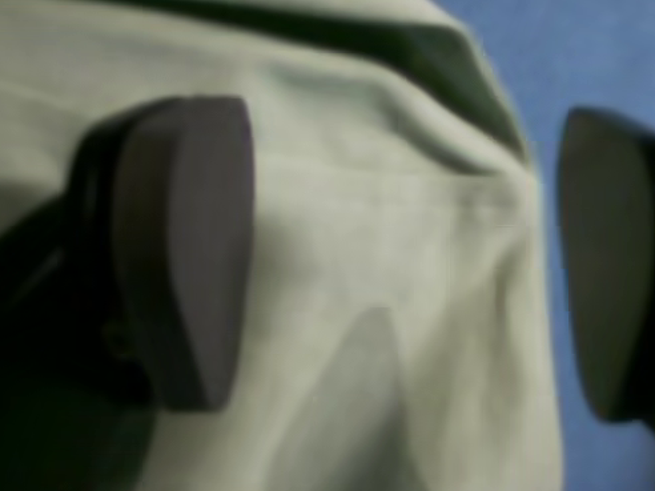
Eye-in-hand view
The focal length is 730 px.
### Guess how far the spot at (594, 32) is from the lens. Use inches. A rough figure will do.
7

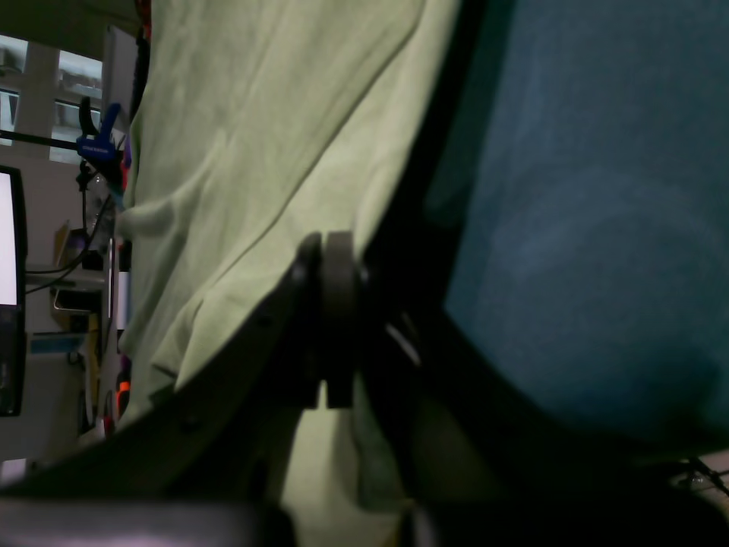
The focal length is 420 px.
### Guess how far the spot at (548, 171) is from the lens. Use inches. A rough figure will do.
4

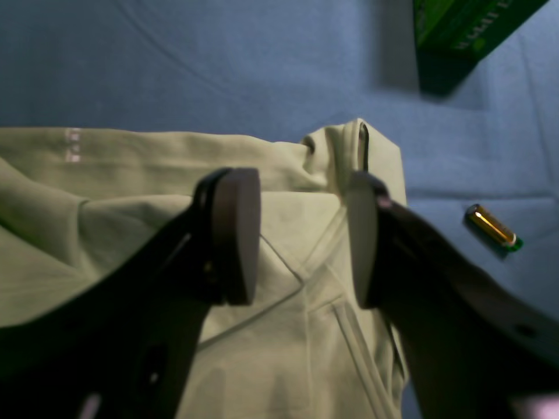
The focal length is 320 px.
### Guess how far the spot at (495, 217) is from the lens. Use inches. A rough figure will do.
10

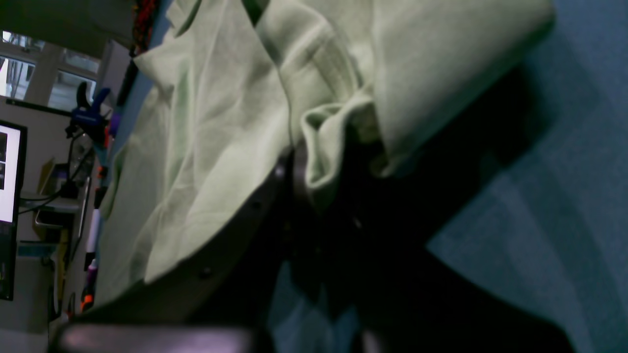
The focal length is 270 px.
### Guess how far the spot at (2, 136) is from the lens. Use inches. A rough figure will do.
35

